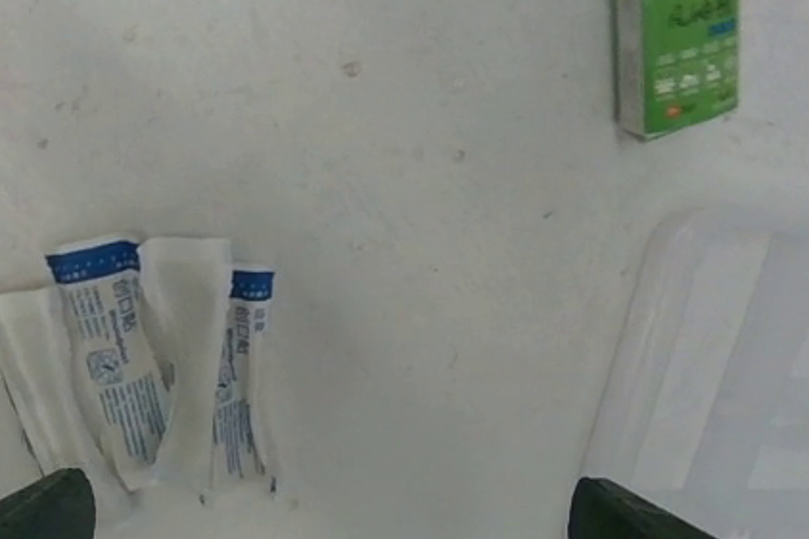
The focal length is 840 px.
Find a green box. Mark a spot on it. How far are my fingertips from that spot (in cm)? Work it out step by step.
Where the fingertips would meet: at (327, 488), depth ≈ 14.9 cm
Green box: at (670, 62), depth ≈ 24.1 cm
Forward = object depth − fingertip depth = 24.1 − 14.9 = 9.2 cm
Right of the fingertips ≈ 9.8 cm
Down from the fingertips ≈ -11.3 cm
Straight-line distance = √(forward² + right² + down²) = √(9.2² + 9.8² + (-11.3)²) = 17.6 cm
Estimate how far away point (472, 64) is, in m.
0.247
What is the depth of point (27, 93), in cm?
21.9
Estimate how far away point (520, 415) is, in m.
0.304
